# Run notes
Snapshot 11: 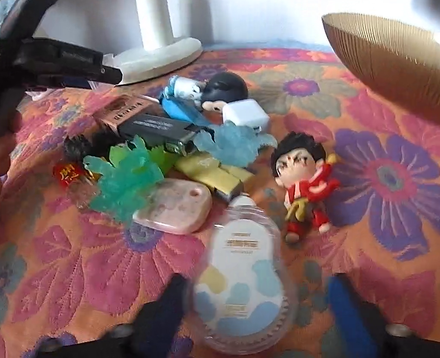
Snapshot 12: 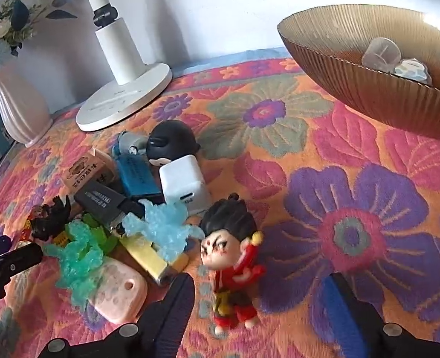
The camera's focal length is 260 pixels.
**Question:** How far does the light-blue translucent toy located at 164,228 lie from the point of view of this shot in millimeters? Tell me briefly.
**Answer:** Estimated at 139 mm.

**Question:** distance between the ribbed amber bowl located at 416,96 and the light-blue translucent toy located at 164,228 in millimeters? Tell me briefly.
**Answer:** Close to 153 mm.

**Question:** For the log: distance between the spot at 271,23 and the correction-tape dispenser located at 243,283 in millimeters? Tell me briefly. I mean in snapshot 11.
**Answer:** The distance is about 436 mm.

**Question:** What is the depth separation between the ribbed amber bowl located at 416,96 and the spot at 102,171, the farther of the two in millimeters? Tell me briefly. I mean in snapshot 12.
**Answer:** The spot at 102,171 is farther by 106 mm.

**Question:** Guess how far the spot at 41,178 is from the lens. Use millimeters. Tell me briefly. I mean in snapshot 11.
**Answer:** Somewhere near 201 mm.

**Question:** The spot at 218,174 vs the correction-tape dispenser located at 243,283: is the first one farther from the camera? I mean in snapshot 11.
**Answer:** yep

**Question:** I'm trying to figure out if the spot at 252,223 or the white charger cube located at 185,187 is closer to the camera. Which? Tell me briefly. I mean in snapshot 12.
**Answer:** The spot at 252,223, by the look of it.

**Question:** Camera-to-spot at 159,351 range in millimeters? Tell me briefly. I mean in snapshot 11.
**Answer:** That's 72 mm.

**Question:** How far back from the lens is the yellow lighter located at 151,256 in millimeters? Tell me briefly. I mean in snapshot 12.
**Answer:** Somewhere near 143 mm.

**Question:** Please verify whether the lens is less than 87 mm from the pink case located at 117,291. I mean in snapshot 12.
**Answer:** nope

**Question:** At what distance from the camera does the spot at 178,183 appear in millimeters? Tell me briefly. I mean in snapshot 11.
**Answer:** That's 154 mm.

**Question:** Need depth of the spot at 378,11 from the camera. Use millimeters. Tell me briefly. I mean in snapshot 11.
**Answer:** I'd say 326 mm.

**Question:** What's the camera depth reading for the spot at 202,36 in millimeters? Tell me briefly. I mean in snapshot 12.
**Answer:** Roughly 388 mm.

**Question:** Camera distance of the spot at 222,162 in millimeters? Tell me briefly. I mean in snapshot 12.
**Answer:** About 197 mm.

